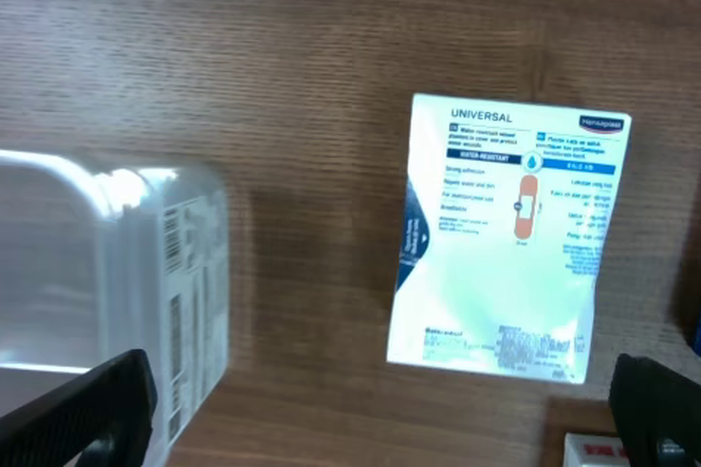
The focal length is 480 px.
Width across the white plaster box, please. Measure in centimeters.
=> 7.4
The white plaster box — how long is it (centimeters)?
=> 10.6
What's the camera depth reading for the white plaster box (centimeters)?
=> 17.9
